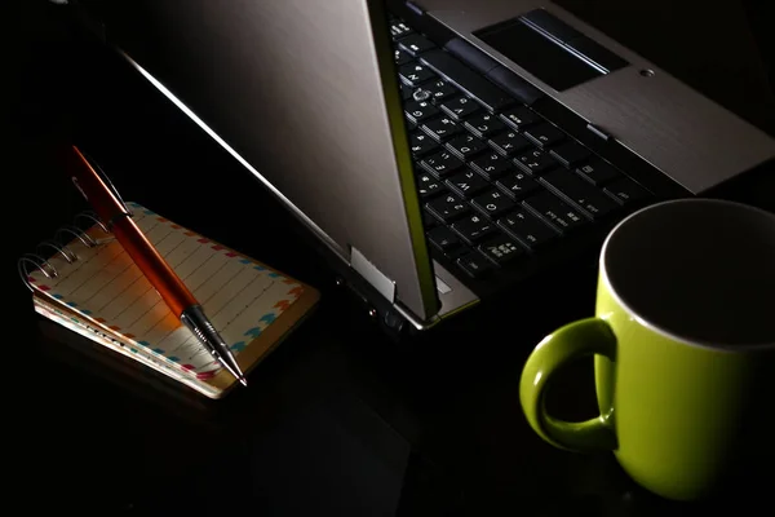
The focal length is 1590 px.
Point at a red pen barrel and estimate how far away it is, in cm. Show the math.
Pixel: (153, 265)
Edges: (116, 220), (186, 308)
Apparent size = sqrt((186 - 116)^2 + (308 - 220)^2) = 112 px
Actual size ≈ 5.0 cm
Distance = focal length * actual size / apparent size = 1590 * 5.0 / 112 = 71.0 cm
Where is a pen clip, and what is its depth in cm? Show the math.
Pixel: (106, 182)
Edges: (79, 147), (132, 216)
Apparent size = sqrt((132 - 79)^2 + (216 - 147)^2) = 87 px
Actual size ≈ 4.0 cm
Distance = focal length * actual size / apparent size = 1590 * 4.0 / 87 = 73.1 cm
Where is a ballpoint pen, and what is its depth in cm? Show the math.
Pixel: (146, 257)
Edges: (69, 151), (244, 384)
Apparent size = sqrt((244 - 69)^2 + (384 - 151)^2) = 291 px
Actual size ≈ 13.1 cm
Distance = focal length * actual size / apparent size = 1590 * 13.1 / 291 = 71.6 cm
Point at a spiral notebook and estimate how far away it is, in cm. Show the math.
Pixel: (144, 317)
Edges: (20, 268), (296, 325)
Apparent size = sqrt((296 - 20)^2 + (325 - 268)^2) = 282 px
Actual size ≈ 12.6 cm
Distance = focal length * actual size / apparent size = 1590 * 12.6 / 282 = 71.0 cm
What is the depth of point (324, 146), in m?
0.627
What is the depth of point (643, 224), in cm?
62.0
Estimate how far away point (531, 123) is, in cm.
76.2
